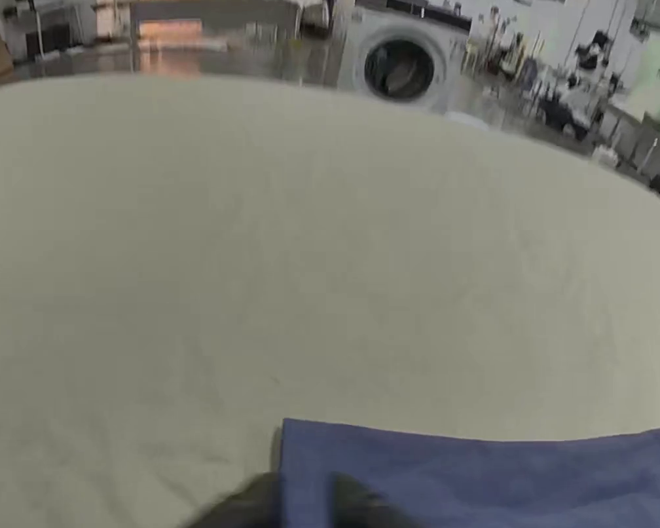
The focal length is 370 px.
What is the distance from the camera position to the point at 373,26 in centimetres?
152.1

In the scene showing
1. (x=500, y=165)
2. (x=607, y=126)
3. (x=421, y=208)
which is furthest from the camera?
(x=607, y=126)

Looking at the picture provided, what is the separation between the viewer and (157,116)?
43.7cm

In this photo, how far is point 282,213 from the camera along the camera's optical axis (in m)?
0.305

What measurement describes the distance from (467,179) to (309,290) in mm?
305

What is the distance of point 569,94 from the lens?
3924mm

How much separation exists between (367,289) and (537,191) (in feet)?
1.261

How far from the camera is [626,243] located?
1.476 ft

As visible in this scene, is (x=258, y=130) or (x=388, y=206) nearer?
(x=388, y=206)

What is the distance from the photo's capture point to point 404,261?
0.287 meters

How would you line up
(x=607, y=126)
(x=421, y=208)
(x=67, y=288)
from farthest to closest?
(x=607, y=126), (x=421, y=208), (x=67, y=288)

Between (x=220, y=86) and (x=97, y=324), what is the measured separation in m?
0.521

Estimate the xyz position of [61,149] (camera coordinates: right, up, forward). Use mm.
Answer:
(-303, 143, 344)

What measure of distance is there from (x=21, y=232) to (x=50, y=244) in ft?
0.128

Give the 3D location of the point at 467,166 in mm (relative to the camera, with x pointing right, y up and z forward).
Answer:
(189, 138, 486)

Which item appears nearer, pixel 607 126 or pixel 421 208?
pixel 421 208

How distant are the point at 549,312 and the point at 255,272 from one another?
24.4 centimetres

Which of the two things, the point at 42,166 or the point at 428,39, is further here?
the point at 428,39

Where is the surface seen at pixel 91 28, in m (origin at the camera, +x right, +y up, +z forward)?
(-3.525, 3.807, 4.252)

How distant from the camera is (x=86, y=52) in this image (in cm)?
381.0

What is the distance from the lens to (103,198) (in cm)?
28.1

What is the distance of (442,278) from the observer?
28.1 cm

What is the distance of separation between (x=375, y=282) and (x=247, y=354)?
0.350 feet
